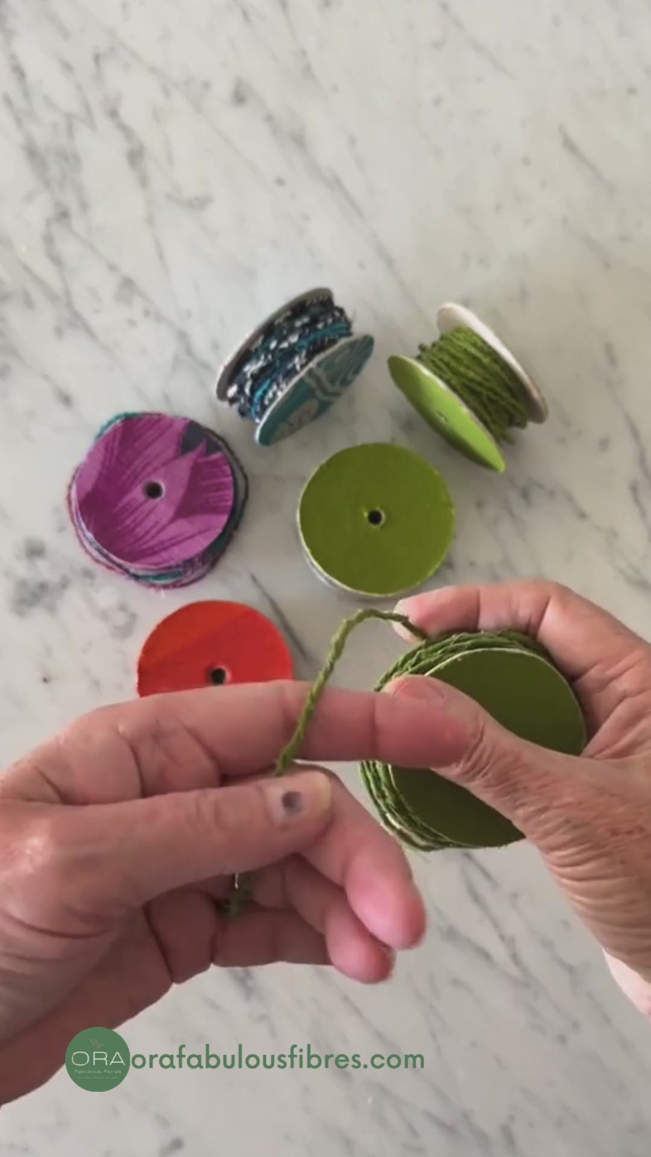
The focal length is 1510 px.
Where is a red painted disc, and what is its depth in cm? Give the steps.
Location: (211, 649)
Edge pixels: (138, 660), (284, 640)
Size in the image = sqrt((284 - 138)^2 + (660 - 640)^2) = 147 px
Physical size: about 4.7 cm
Distance from the camera = focal length * physical size / size in the image = 1510 * 4.7 / 147 = 48.3 cm
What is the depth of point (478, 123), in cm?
52.8
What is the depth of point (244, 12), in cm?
53.2
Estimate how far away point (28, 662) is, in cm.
48.6
